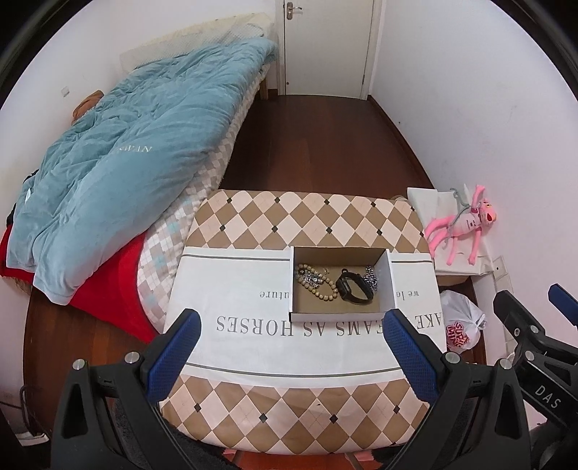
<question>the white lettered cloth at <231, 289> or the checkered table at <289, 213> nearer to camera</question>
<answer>white lettered cloth</answer>
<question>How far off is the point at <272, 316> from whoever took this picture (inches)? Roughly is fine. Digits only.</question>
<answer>15</answer>
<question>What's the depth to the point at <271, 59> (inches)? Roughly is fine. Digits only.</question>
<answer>53</answer>
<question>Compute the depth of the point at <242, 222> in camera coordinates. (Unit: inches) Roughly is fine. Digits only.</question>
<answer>20</answer>
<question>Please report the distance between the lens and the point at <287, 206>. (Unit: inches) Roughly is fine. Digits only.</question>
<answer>21</answer>
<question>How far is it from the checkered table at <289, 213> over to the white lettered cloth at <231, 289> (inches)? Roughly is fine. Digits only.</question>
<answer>9</answer>
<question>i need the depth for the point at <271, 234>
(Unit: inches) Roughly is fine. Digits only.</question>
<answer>19</answer>
